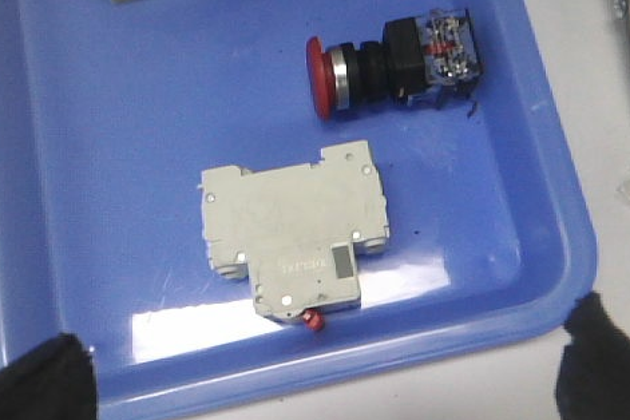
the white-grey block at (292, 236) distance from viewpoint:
10.6 in
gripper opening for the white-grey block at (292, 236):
3.0 in
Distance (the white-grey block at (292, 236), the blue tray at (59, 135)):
5.4 in
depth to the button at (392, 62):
11.5 in
